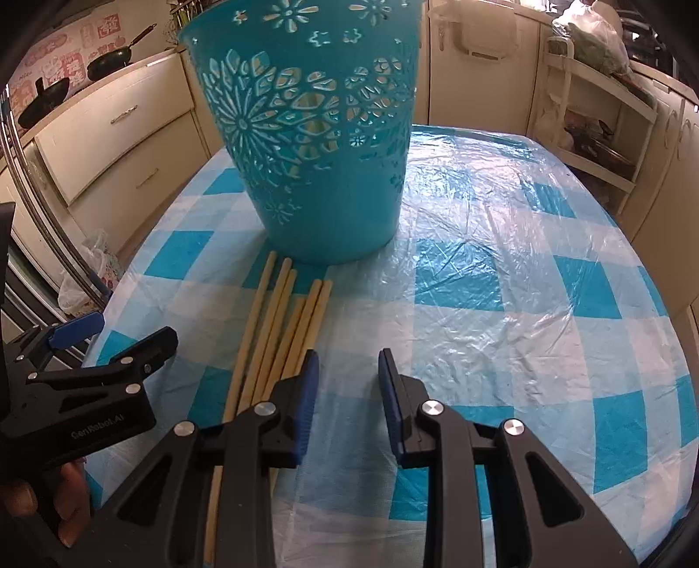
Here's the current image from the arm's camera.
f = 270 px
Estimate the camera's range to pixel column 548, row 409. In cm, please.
about 10.0 cm
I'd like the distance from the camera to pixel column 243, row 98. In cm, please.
about 8.3 cm
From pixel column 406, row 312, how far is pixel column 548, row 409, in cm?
about 9.7 cm
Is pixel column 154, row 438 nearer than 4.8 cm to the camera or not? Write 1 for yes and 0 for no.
0
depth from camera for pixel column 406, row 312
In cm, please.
about 14.7 cm
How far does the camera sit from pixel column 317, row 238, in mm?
about 153 mm
